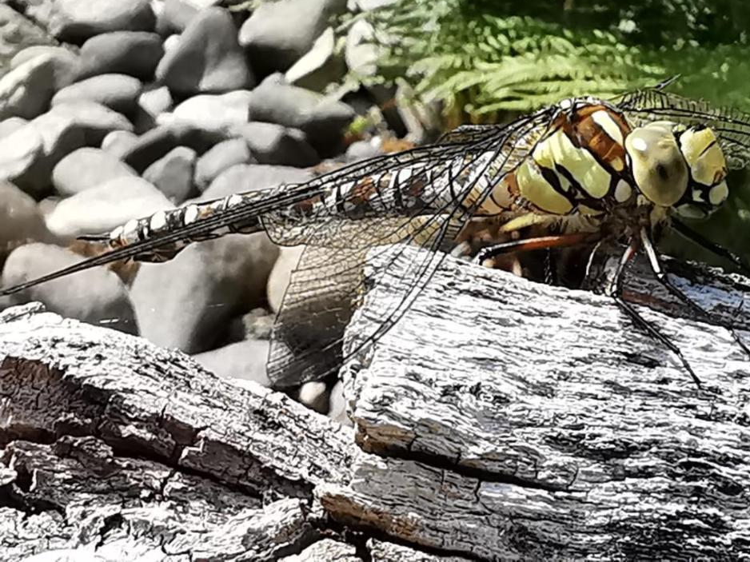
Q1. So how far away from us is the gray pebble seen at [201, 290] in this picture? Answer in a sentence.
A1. Seen from the camera, the gray pebble seen at [201, 290] lies at a depth of 0.450 m.

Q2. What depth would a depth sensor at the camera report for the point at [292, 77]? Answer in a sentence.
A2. The point at [292, 77] lies at roughly 0.536 m from the camera.

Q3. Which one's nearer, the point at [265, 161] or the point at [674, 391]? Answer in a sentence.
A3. Between the point at [265, 161] and the point at [674, 391], the one that comes first in depth is the point at [674, 391].

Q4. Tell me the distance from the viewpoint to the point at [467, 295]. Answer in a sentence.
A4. The image puts the point at [467, 295] at a depth of 0.335 m.

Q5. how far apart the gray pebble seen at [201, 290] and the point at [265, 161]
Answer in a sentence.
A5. A string stretched from the gray pebble seen at [201, 290] to the point at [265, 161] would measure 0.070 m.

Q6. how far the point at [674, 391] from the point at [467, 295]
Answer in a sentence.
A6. The distance of the point at [674, 391] from the point at [467, 295] is about 0.053 m.

